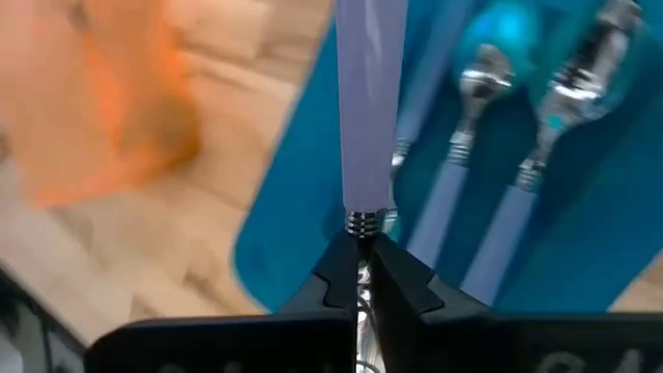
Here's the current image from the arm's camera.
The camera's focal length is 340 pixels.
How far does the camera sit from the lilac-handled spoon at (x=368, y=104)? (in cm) 8.3
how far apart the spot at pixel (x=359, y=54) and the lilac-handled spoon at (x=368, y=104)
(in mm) 12
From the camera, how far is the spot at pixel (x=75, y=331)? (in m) 0.357
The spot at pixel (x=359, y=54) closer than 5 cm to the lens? No
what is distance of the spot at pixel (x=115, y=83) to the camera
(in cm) 28.4
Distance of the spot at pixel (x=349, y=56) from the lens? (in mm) 78
